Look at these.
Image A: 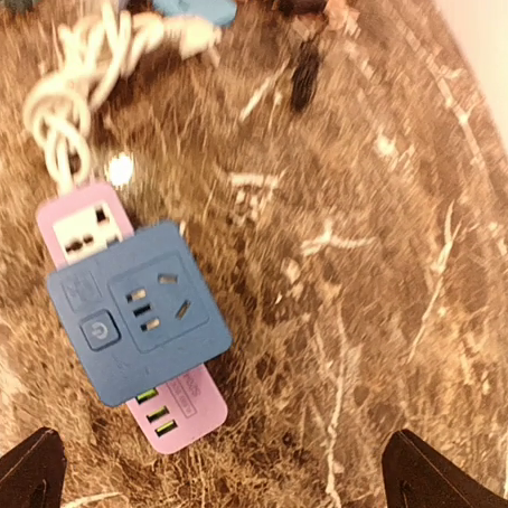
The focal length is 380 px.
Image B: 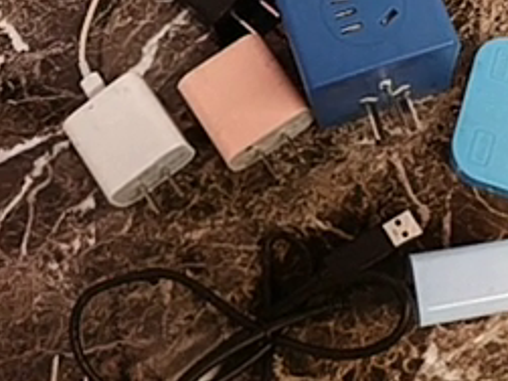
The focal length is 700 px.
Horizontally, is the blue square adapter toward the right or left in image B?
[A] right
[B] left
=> [A]
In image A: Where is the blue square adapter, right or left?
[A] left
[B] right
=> [A]
